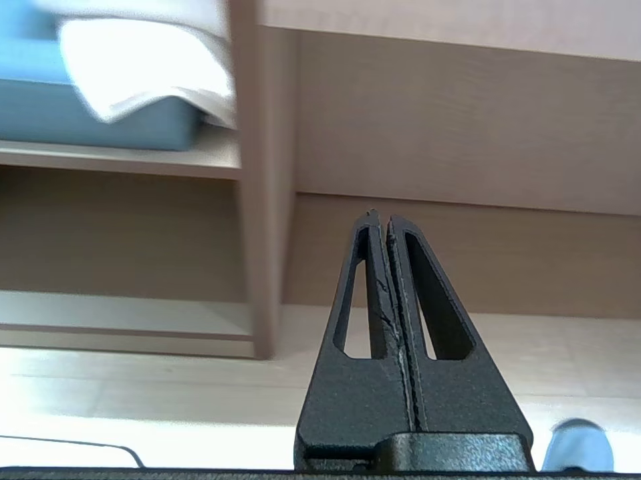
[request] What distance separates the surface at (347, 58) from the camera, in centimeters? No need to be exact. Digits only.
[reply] 96
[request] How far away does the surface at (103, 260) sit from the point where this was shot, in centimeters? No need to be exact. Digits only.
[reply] 91
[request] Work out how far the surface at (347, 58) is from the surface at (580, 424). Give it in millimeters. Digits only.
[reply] 883
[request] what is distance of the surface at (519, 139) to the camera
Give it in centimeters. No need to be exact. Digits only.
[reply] 107
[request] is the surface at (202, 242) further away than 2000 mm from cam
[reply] no
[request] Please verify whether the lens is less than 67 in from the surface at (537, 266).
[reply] yes
